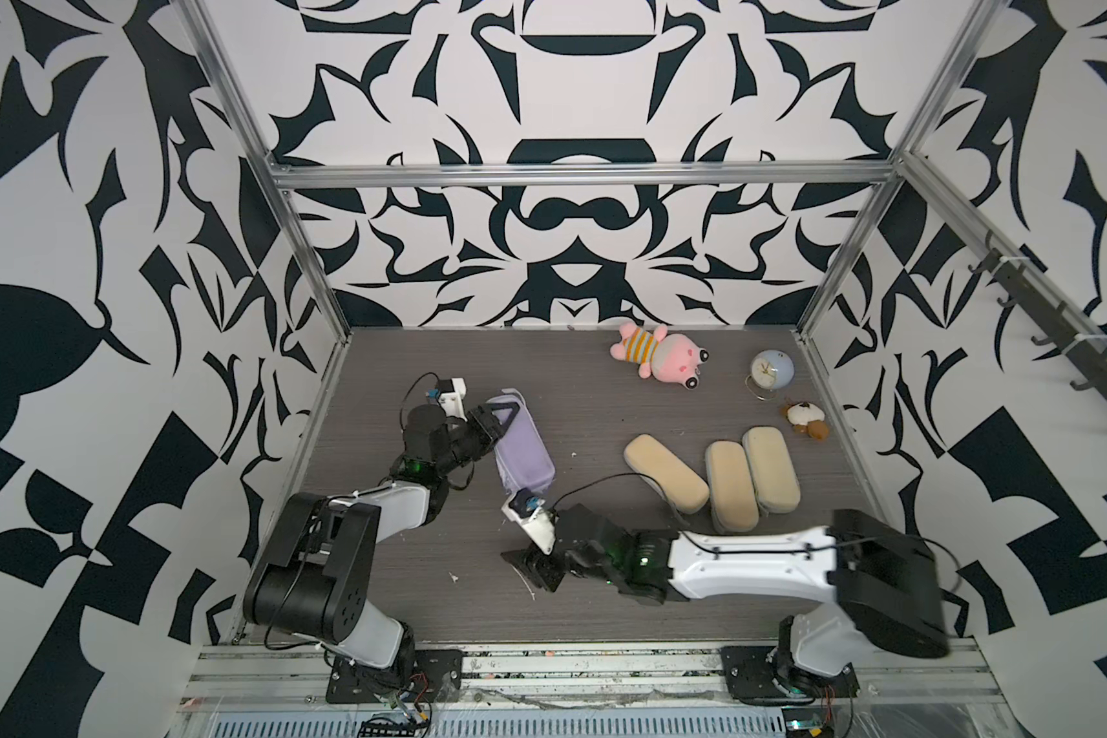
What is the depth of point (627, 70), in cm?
82.0
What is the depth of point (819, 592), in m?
0.460
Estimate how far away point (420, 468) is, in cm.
73.0
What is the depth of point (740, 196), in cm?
100.8
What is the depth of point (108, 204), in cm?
61.8
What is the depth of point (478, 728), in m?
0.713
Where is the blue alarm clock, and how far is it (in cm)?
(772, 370), 105.1 cm
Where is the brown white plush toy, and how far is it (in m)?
(806, 417), 1.031 m
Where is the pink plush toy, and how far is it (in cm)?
(667, 357), 109.4 cm
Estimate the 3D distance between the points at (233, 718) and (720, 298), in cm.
122.7
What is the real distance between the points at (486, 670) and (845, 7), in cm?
116.9
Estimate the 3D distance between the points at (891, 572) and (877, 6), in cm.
83.4
